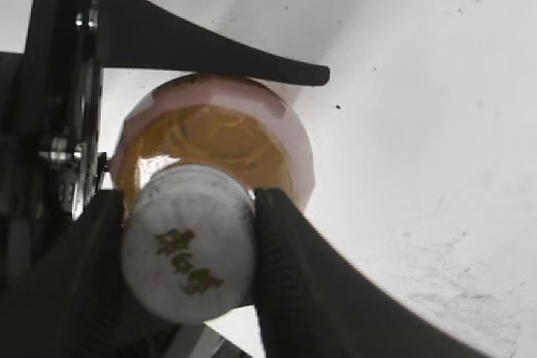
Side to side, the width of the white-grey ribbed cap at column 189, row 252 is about 2.7 cm.
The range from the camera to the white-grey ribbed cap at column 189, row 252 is 10.4 cm.
